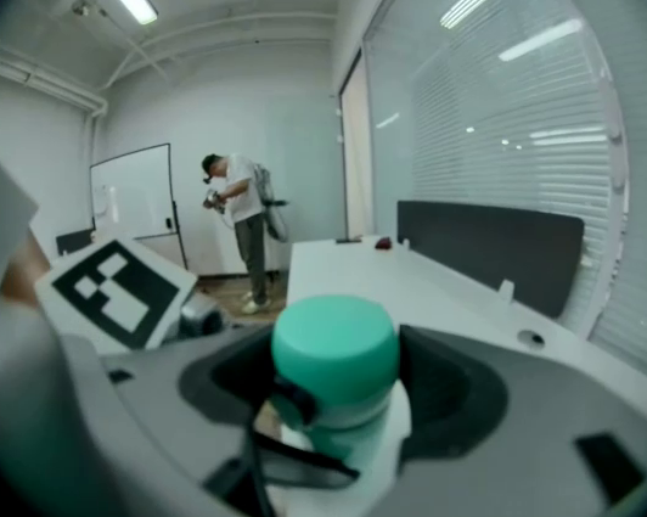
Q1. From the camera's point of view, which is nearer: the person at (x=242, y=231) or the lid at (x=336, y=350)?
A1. The lid

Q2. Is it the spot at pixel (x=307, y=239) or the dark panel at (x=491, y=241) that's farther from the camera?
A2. The spot at pixel (x=307, y=239)

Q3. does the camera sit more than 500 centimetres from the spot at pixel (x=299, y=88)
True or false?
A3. False

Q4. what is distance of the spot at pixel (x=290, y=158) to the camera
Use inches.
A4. 81.4 inches

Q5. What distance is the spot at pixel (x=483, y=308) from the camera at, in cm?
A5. 38.5 centimetres

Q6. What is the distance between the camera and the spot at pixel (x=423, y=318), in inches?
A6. 16.0 inches

